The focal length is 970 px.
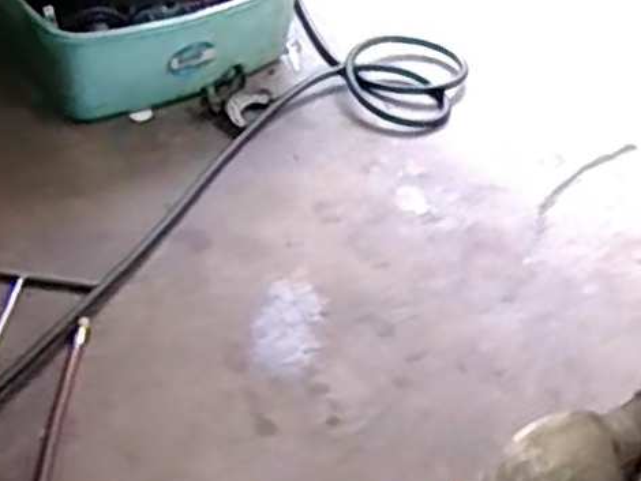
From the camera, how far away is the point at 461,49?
1.701 meters

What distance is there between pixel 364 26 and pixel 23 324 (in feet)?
2.909

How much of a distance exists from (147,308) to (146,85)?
16.11 inches

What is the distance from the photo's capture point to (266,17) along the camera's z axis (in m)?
1.489

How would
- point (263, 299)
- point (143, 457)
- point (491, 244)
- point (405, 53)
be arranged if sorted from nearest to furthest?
point (143, 457)
point (263, 299)
point (491, 244)
point (405, 53)

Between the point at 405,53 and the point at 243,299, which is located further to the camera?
the point at 405,53

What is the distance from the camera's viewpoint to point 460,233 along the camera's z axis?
1.331 meters

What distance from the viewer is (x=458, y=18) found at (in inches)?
73.27

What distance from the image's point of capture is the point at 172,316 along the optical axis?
1.130 metres

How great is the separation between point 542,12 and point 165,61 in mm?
932

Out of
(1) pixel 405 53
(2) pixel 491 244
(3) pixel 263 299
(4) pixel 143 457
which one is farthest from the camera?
(1) pixel 405 53

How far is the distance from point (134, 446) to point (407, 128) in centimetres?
70.8

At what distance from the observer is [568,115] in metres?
1.592

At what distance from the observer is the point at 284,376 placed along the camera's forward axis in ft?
3.537

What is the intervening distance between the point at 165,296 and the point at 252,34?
510 millimetres

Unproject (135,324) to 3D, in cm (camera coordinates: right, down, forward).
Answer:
(-21.4, 9.8, 111.0)

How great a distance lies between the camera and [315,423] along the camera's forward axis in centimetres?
104.4

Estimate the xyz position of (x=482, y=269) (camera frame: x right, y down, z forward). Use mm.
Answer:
(207, 37, 1276)

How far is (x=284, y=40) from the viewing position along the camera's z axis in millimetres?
1570

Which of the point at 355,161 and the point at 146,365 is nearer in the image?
the point at 146,365

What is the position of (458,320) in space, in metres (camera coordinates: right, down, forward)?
(0.166, 0.097, 1.191)

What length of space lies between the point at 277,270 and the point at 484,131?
0.459m
